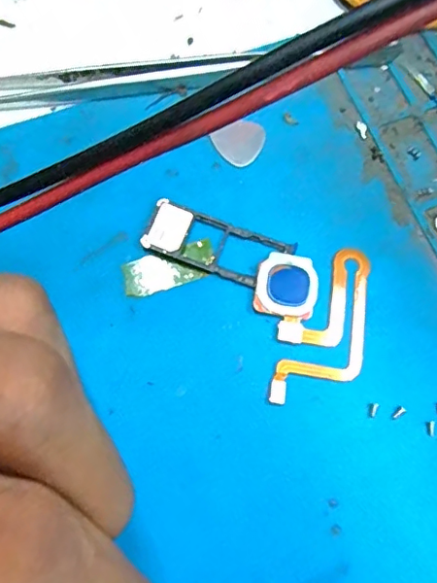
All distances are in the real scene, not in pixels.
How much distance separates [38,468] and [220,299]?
0.261ft

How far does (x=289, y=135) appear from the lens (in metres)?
0.16

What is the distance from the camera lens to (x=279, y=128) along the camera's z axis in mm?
156

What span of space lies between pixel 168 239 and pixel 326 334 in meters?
0.05

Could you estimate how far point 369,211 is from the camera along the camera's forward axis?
0.491 feet

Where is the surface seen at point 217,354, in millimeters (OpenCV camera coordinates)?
(0, 16, 135)

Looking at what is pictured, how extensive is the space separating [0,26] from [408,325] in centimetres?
14.8

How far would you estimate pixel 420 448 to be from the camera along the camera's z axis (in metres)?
0.13

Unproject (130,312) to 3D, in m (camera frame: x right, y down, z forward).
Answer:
(-0.023, 0.005, 0.139)

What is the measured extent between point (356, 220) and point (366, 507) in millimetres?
73

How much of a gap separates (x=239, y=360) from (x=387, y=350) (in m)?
0.04

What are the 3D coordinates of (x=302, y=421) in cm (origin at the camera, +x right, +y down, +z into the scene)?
(2.0, 3.1, 13.0)

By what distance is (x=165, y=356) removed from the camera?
0.444 ft

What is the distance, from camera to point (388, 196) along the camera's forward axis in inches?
5.94

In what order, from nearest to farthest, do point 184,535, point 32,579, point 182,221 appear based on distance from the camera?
1. point 32,579
2. point 184,535
3. point 182,221

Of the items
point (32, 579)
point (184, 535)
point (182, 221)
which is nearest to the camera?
point (32, 579)

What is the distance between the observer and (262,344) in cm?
13.5

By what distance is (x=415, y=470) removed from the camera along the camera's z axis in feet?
0.42

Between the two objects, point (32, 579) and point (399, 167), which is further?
point (399, 167)

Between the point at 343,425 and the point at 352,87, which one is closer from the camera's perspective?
the point at 343,425

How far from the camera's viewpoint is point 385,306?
0.459ft

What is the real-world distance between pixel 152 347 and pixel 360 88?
0.313 ft
